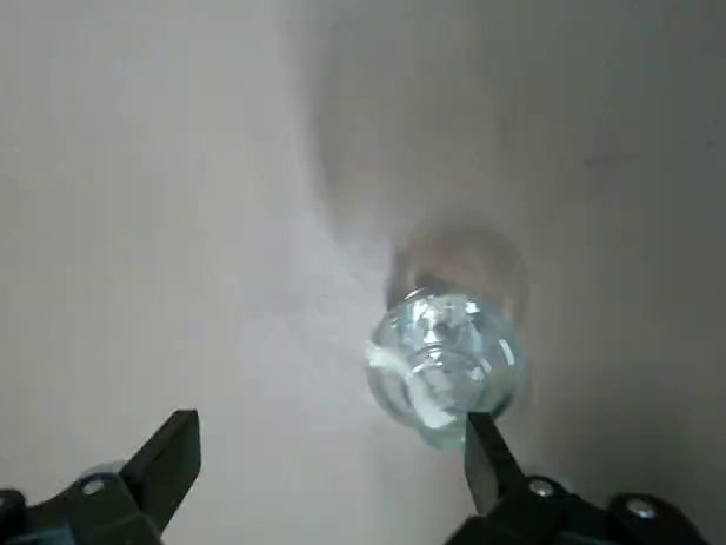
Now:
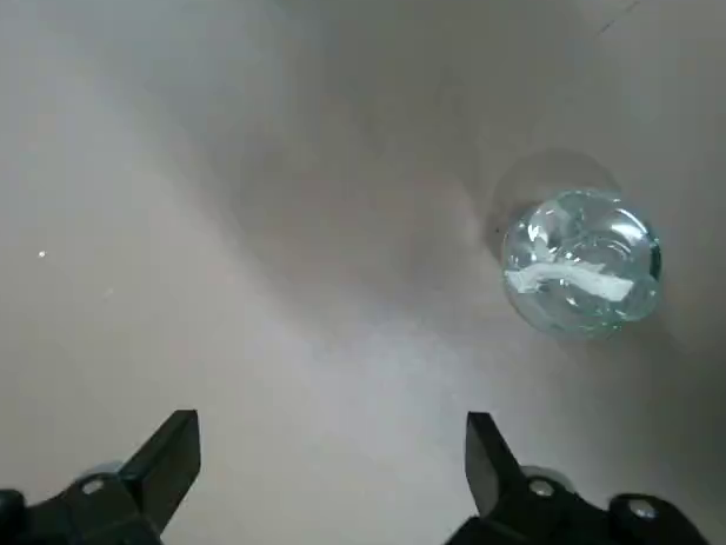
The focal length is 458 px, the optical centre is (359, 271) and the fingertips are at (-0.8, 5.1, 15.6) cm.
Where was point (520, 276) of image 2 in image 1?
[374, 351]
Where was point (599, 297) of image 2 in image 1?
[419, 415]
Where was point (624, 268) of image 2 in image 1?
[466, 397]
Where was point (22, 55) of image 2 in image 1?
out of view
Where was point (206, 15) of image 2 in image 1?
out of view
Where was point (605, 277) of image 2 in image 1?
[432, 401]
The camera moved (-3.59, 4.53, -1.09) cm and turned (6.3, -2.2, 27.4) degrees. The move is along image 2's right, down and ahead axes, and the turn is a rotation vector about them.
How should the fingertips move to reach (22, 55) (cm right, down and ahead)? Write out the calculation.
Same point in image 1: out of view, so can't triangulate
Depth by eye ~ 25.6 cm
Right of the camera ~ -19.0 cm
Down from the camera ~ -12.2 cm
Offset = (right, down, depth) - fingertips = (-19.0, -12.2, 25.6) - (-0.8, 5.1, 15.6) = (-18.2, -17.3, 10.0) cm
Between the fingers? no
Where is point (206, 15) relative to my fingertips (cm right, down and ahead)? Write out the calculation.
Same point in image 1: out of view, so can't triangulate
Depth by eye ~ 24.6 cm
Right of the camera ~ -8.3 cm
Down from the camera ~ -13.9 cm
Offset = (right, down, depth) - fingertips = (-8.3, -13.9, 24.6) - (-0.8, 5.1, 15.6) = (-7.5, -19.0, 9.0) cm
Between the fingers? no
